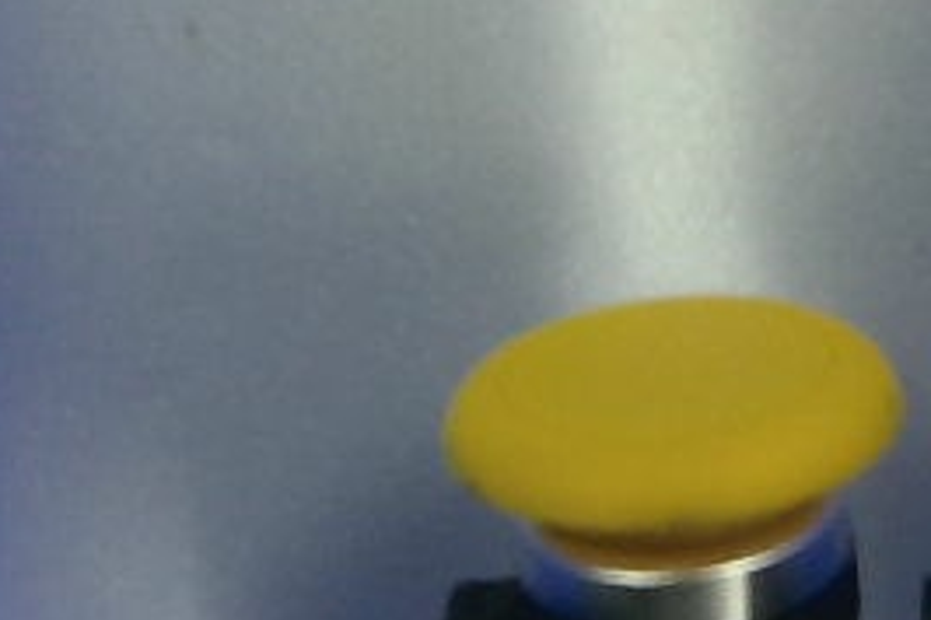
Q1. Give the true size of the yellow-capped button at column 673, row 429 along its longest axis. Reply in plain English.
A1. In real life, the yellow-capped button at column 673, row 429 is about 41 mm long.

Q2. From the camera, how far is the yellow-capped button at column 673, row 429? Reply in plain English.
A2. Measured from the camera, the yellow-capped button at column 673, row 429 is 144 mm away.

